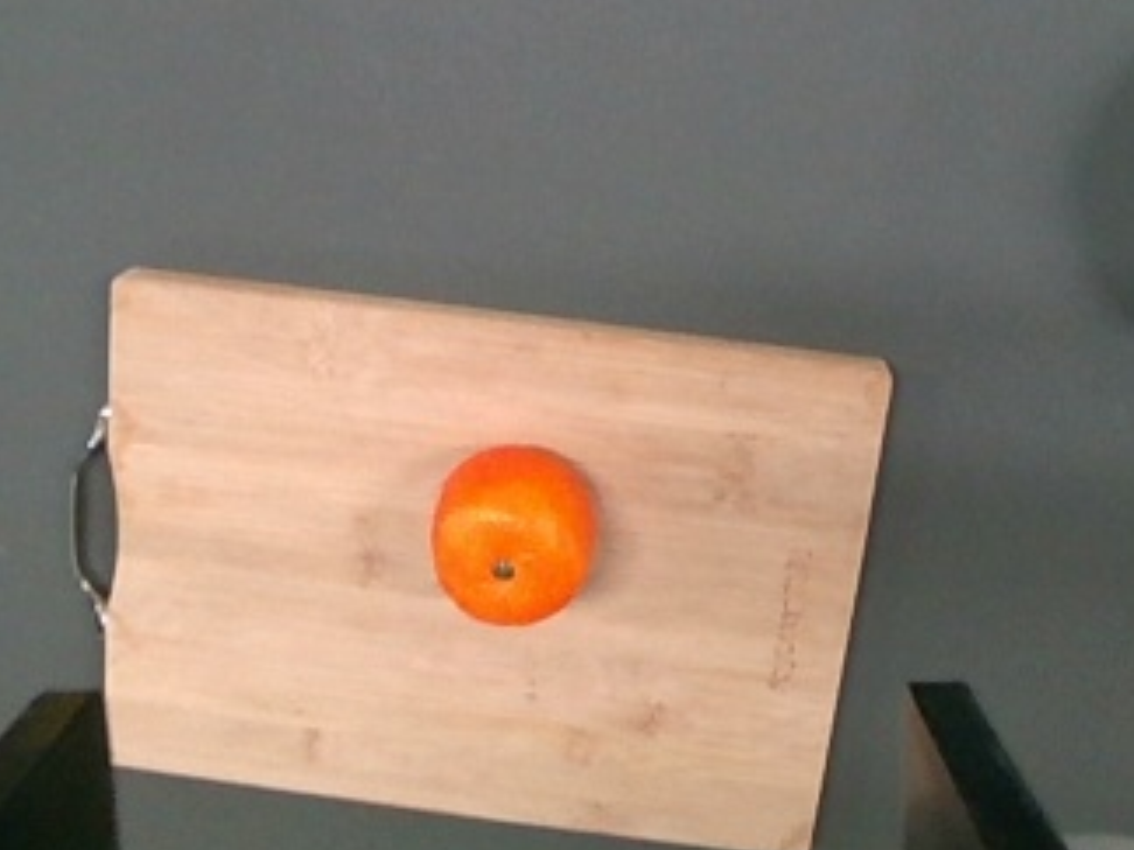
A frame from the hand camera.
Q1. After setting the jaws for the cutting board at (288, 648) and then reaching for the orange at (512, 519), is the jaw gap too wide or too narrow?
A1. too wide

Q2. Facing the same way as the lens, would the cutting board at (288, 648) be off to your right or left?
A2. left

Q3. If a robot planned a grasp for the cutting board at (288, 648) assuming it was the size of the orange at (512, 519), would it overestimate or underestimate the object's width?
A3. underestimate

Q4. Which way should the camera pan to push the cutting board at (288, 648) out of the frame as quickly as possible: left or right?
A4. right

